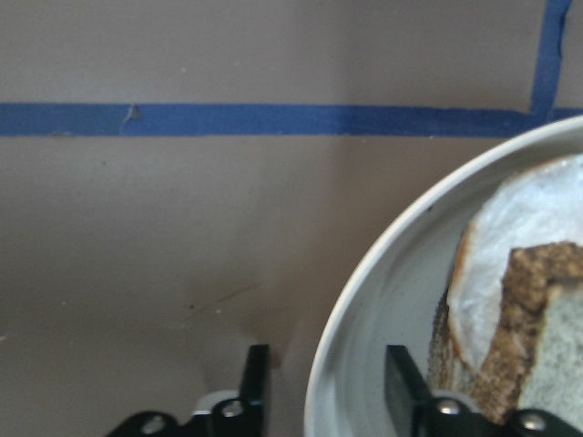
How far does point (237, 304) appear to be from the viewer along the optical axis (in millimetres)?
154

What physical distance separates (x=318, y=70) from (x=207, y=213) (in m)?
0.059

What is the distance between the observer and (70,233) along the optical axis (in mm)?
138

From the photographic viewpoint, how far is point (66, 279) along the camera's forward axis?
0.142m

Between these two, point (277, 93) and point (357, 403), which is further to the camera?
point (357, 403)

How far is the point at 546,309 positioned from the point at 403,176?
64mm

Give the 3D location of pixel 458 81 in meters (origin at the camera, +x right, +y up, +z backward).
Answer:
(0.056, 0.047, -0.143)

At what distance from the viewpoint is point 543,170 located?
129 mm

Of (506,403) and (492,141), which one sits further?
(492,141)

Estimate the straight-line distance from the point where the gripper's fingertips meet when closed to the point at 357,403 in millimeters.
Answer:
18

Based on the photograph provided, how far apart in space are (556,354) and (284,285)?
85mm

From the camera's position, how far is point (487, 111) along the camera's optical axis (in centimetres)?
14.7

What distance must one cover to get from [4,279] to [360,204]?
123 mm

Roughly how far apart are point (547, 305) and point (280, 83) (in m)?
0.098

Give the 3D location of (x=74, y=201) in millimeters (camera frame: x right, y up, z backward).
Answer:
(-71, 6, -136)

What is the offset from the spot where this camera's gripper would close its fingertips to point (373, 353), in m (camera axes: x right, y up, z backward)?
(0.017, 0.007, 0.002)

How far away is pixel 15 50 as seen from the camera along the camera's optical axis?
0.401ft

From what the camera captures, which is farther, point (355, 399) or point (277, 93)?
point (355, 399)

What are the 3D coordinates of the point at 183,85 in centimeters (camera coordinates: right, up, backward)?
(-3.4, 4.2, -13.1)

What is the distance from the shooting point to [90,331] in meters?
0.149

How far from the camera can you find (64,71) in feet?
0.412

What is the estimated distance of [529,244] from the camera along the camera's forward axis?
0.433 ft

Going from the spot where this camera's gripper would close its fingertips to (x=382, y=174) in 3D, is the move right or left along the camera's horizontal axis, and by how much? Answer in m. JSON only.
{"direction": "right", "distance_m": 0.018}

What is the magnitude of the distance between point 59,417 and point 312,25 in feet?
0.541
